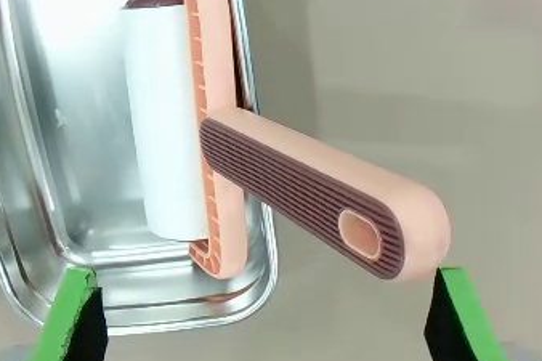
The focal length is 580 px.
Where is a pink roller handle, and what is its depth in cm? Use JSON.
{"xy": [388, 223], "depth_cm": 13.5}
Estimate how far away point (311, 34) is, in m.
0.269
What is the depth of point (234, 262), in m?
0.244
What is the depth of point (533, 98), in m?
0.280
